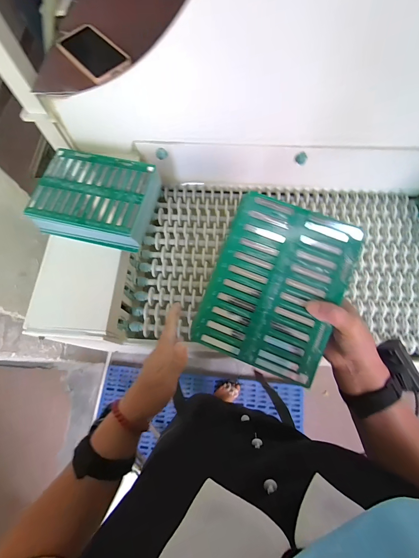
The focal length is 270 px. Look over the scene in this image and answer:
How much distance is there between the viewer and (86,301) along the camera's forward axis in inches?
19.05

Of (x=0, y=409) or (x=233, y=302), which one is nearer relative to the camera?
(x=233, y=302)

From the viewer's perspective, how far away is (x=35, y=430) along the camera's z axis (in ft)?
4.577

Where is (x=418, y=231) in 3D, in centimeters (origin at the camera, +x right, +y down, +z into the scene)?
(48.6, -11.1, 62.2)

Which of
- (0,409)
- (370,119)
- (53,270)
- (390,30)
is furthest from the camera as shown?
(0,409)

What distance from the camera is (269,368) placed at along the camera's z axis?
1.064 ft

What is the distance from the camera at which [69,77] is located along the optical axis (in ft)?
1.775

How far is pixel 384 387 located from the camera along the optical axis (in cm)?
32.6

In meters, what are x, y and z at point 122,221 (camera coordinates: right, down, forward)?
(-0.157, -0.104, 0.483)

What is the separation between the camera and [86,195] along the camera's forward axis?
49.6 centimetres

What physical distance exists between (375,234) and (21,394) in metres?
1.755

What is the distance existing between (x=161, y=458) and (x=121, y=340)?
0.237m

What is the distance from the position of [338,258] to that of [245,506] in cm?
27.2

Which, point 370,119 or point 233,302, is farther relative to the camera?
point 370,119

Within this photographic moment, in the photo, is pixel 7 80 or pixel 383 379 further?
pixel 7 80

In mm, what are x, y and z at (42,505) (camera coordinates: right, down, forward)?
(-187, 253, 298)

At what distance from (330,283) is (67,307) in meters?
0.436

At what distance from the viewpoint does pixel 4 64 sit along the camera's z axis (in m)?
0.485

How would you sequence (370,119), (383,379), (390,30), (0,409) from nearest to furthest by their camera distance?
(383,379), (390,30), (370,119), (0,409)

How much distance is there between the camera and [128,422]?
11.98 inches

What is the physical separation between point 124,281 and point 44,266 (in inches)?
5.75

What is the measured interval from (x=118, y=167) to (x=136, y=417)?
1.435 ft

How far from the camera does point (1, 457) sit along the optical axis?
4.575ft
